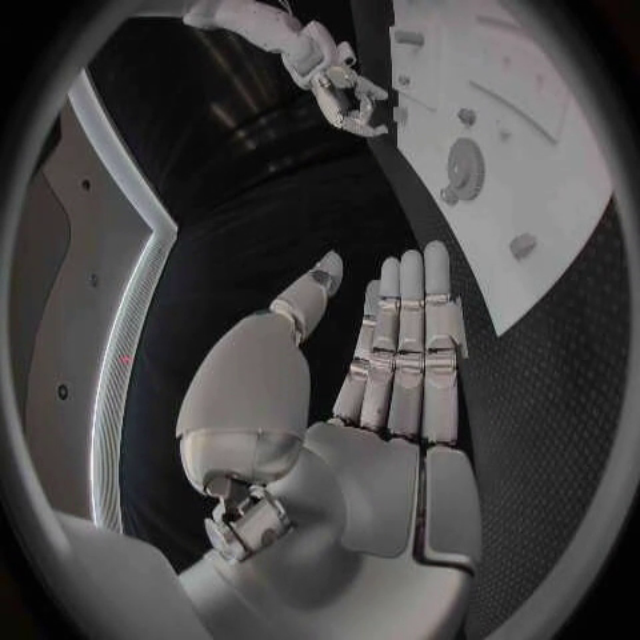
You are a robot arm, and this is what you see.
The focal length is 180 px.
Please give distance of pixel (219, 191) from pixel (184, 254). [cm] 48.1 centimeters.
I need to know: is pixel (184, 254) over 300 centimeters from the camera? No.
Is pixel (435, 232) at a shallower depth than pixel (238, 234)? Yes.
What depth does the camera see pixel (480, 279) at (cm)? 18.4 centimeters.
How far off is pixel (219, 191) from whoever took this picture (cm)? 116.9 centimeters.
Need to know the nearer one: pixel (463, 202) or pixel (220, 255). Pixel (463, 202).
